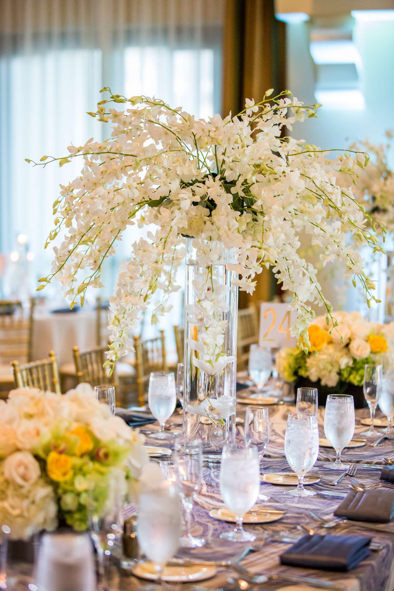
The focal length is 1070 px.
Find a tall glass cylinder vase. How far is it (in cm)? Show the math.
Location: (197, 368)
Edge pixels: (209, 449), (211, 243)
Size in the image = sqrt((211 - 209)^2 + (449 - 243)^2) = 206 px
Physical size: about 52.2 cm
Depth = focal length * physical size / size in the image = 1070 * 52.2 / 206 = 271.1 cm
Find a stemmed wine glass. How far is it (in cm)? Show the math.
Location: (188, 483)
Edge pixels: (187, 441), (191, 547)
Size in the image = sqrt((191 - 187)^2 + (547 - 441)^2) = 106 px
Physical size: about 21.5 cm
Depth = focal length * physical size / size in the image = 1070 * 21.5 / 106 = 217.0 cm
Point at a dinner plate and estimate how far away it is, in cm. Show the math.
Location: (175, 572)
Edge pixels: (132, 571), (215, 573)
Size in the image = sqrt((215 - 132)^2 + (573 - 571)^2) = 83 px
Physical size: about 15.8 cm
Depth = focal length * physical size / size in the image = 1070 * 15.8 / 83 = 203.7 cm
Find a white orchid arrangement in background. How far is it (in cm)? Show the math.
Location: (205, 208)
Edge pixels: (57, 217), (361, 205)
Size in the image = sqrt((361 - 57)^2 + (217 - 205)^2) = 304 px
Physical size: about 74.5 cm
Depth = focal length * physical size / size in the image = 1070 * 74.5 / 304 = 262.2 cm
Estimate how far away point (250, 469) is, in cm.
212.8
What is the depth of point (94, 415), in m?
2.06
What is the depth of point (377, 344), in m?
3.64
